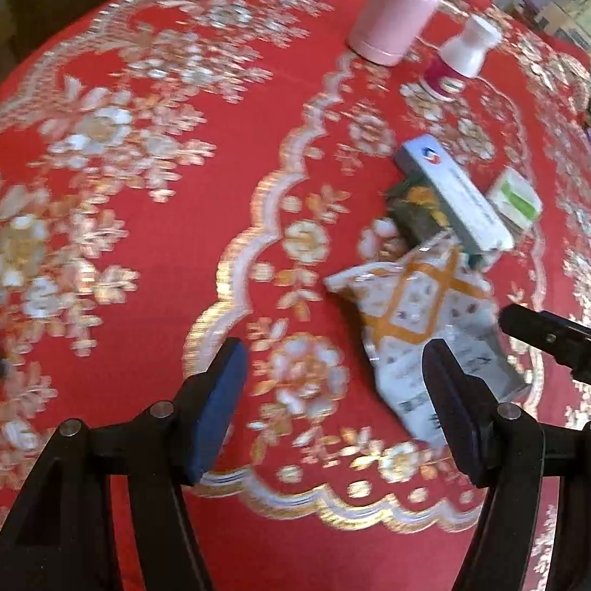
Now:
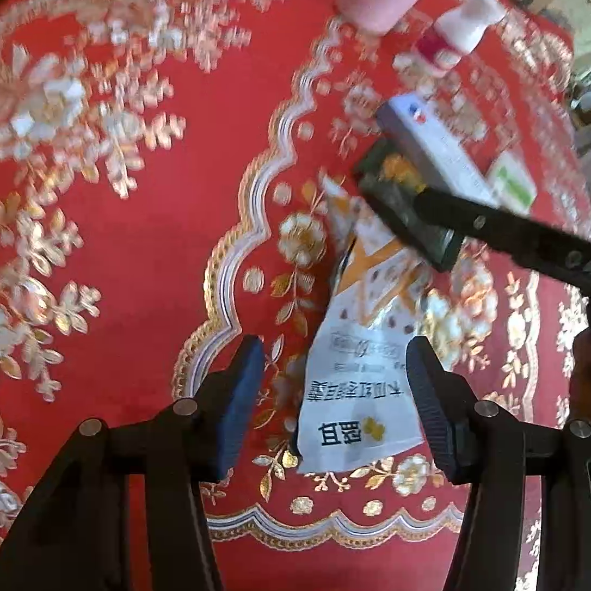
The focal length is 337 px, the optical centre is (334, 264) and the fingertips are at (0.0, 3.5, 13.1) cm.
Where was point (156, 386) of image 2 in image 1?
[174, 351]
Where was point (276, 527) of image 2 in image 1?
[264, 491]
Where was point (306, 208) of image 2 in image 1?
[312, 216]
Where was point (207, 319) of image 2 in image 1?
[220, 300]
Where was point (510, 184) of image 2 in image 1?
[512, 197]
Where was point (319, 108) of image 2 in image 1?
[328, 133]
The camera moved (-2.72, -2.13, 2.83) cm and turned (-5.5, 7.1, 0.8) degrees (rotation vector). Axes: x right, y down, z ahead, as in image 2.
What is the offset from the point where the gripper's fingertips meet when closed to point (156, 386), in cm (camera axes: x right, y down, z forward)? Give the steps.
Match in image 1: (174, 351)
Lens distortion: too large to triangulate
Depth ≈ 12.8 cm
Right of the camera ≈ -7.9 cm
Down from the camera ≈ 5.4 cm
Offset = (right, down, depth) − fingertips = (-7.9, 5.4, 12.8) − (0.0, 3.5, 13.1) = (-7.9, 1.9, -0.3) cm
Is that point where the fingertips would close? no
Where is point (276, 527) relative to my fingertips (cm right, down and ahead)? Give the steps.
Match in image 1: (264, 491)
Lens distortion: too large to triangulate
Depth ≈ 13.0 cm
Right of the camera ≈ -3.0 cm
Down from the camera ≈ 13.3 cm
Offset = (right, down, depth) − fingertips = (-3.0, 13.3, 13.0) − (0.0, 3.5, 13.1) = (-3.0, 9.8, -0.1) cm
Is that point where the fingertips would close? no
